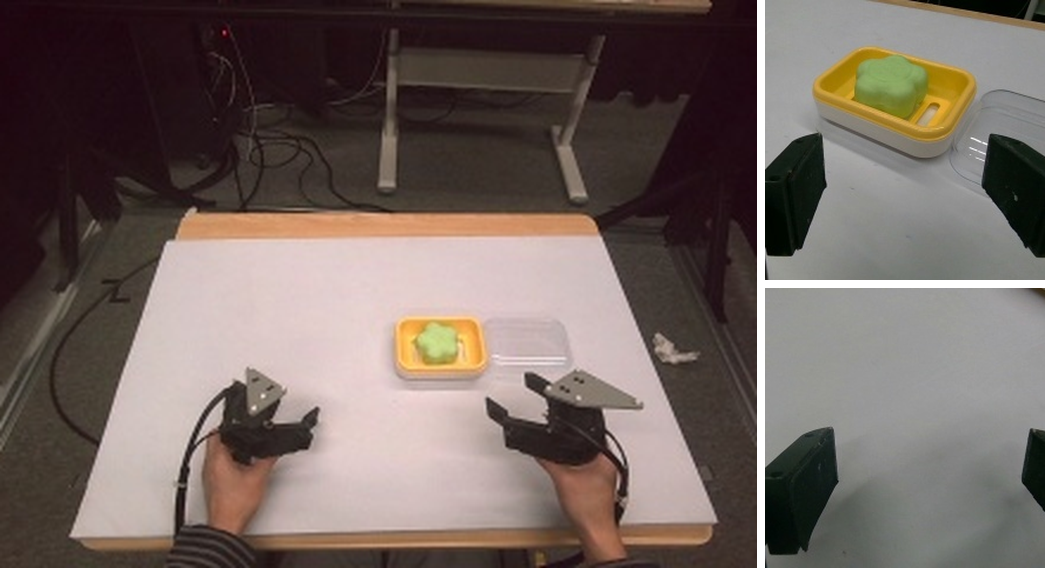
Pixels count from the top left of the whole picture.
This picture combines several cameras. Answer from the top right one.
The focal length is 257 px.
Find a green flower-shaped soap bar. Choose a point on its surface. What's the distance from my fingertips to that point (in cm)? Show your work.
Where the fingertips would meet: at (902, 155), depth ≈ 11.2 cm
Green flower-shaped soap bar: at (890, 84), depth ≈ 20.4 cm
Forward = object depth − fingertip depth = 20.4 − 11.2 = 9.2 cm
Right of the fingertips ≈ -0.2 cm
Down from the fingertips ≈ -5.2 cm
Total distance = √(forward² + right² + down²) = √(9.2² + (-0.2)² + (-5.2)²) = 10.6 cm
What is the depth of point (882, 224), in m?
0.172
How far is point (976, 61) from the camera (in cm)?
30.3
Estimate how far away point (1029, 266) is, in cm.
15.0
